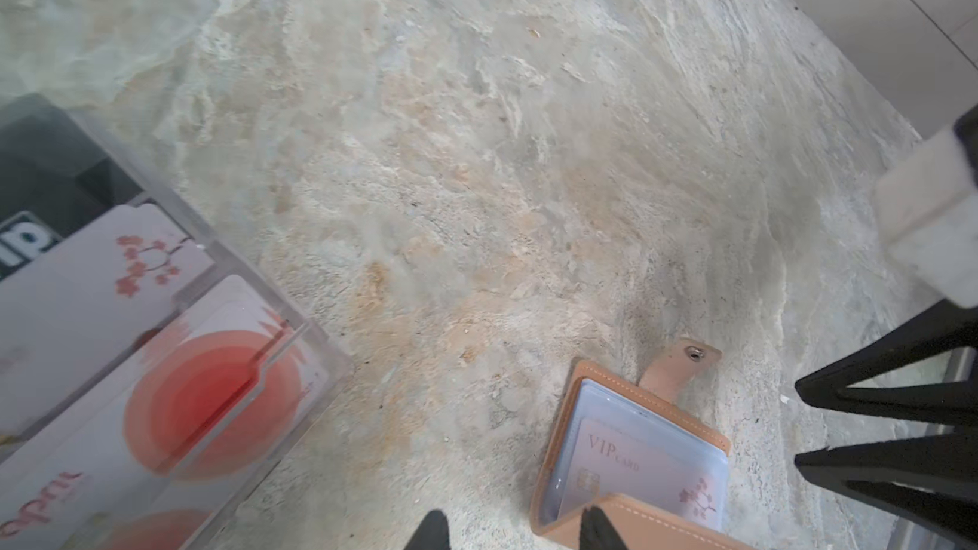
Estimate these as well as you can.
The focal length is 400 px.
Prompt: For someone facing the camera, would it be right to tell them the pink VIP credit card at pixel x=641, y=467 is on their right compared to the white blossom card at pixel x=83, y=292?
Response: No.

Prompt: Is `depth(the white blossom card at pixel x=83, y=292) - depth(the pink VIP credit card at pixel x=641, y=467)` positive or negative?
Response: Negative.

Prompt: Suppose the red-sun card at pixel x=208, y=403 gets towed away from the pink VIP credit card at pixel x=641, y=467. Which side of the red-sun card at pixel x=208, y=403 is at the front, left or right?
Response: Left.

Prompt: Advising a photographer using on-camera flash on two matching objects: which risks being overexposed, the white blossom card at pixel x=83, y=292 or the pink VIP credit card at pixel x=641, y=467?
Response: The white blossom card.

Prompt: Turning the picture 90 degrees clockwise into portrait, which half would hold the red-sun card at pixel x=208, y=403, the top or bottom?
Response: Top.

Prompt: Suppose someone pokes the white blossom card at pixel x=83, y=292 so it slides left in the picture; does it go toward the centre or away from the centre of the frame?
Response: Away from the centre.

